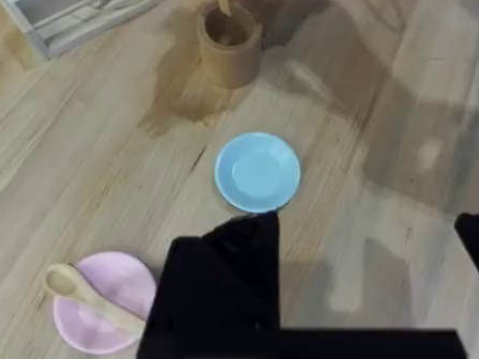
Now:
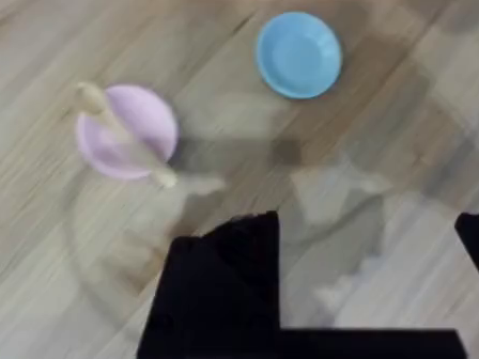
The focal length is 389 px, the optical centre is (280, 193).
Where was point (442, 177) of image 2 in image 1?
[441, 242]
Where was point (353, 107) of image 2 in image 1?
[326, 202]
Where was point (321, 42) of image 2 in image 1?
[274, 151]
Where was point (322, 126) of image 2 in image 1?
[301, 230]
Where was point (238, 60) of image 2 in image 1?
[201, 194]
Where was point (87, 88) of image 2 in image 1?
[56, 270]
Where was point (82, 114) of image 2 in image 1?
[56, 298]
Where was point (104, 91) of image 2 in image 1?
[76, 266]
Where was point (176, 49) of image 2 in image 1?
[139, 203]
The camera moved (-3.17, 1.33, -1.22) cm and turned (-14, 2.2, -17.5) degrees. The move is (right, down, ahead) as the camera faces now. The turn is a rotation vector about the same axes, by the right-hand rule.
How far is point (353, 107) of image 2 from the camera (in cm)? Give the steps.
Match in image 1: (326, 202)
Lens distortion: small
Without the rotation = (326, 202) rotated by (14, -2.2, 17.5) degrees = (322, 119)
Disparity in x = 322 - 353 = -31 px
Pixels from centre = 322 - 280 = 42 px
Depth = (focal length * move right - pixels from centre * move ahead) / disparity = (389 * (-3.17) - 42 * (-1.22)) / (-31) = (-1233.13 - (-51.24)) / (-31) = -1181.89 / (-31) = 38.1 cm
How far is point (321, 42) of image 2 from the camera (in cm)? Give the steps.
Match in image 1: (274, 151)
Lens distortion: small
Without the rotation = (274, 151) rotated by (14, -2.2, 17.5) degrees = (287, 49)
Disparity in x = 287 - 321 = -34 px
Pixels from centre = 287 - 280 = 7 px
Depth = (focal length * move right - pixels from centre * move ahead) / disparity = (389 * (-3.17) - 7 * (-1.22)) / (-34) = (-1233.13 - (-8.54)) / (-34) = -1224.59 / (-34) = 36.0 cm
